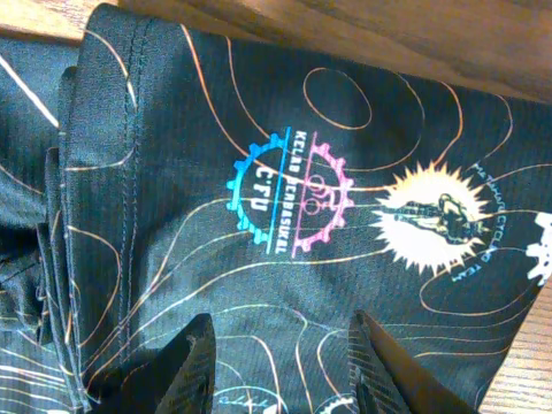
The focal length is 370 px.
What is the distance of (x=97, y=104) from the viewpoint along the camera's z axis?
0.372 feet

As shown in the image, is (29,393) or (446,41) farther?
(29,393)

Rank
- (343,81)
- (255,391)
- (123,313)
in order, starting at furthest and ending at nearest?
(255,391), (123,313), (343,81)

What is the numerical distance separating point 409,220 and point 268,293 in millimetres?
59

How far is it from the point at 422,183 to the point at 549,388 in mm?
149

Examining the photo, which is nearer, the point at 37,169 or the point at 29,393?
the point at 37,169

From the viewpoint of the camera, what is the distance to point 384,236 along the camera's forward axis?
135mm

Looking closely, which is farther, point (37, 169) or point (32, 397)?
point (32, 397)

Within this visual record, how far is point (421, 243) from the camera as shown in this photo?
0.136 m

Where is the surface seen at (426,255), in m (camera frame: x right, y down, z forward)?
(0.056, 0.018, 0.137)

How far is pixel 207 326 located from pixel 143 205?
53mm

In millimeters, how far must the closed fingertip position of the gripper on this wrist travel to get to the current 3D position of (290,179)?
54

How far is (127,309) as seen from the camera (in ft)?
0.455

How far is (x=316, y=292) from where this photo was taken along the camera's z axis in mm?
141

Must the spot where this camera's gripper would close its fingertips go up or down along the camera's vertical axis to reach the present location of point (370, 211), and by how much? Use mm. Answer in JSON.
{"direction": "up", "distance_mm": 33}

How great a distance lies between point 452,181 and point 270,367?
0.346 ft

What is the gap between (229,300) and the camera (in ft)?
0.465

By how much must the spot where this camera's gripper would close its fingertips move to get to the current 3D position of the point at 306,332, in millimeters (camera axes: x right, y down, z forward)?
(12, 17, 57)

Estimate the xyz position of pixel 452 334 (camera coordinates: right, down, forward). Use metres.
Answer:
(0.073, 0.053, 0.153)

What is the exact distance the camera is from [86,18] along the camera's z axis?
0.386 feet

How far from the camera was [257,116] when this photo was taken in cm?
11.9

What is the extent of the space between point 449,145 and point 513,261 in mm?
55

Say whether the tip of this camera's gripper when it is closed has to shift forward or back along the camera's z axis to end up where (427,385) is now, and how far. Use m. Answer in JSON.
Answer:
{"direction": "back", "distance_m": 0.037}

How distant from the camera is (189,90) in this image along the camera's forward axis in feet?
0.372

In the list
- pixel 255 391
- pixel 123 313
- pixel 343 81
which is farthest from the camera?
pixel 255 391

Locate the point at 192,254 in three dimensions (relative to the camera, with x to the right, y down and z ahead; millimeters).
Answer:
(-30, 17, 133)
